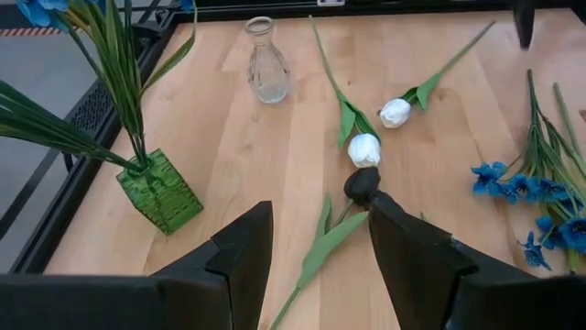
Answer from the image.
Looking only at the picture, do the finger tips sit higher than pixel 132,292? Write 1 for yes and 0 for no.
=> 1
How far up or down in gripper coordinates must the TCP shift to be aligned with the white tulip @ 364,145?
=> down by 3.8 centimeters
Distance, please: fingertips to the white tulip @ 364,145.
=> 25.1 centimeters
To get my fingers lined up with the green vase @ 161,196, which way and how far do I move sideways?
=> left by 14.4 centimeters
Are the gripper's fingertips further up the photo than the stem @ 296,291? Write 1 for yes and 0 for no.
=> 1
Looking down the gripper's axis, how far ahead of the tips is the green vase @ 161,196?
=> 16.9 centimeters
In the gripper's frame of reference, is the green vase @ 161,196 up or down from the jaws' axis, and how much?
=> down by 7.2 centimeters
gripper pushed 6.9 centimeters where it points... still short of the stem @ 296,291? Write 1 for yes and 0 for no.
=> 1
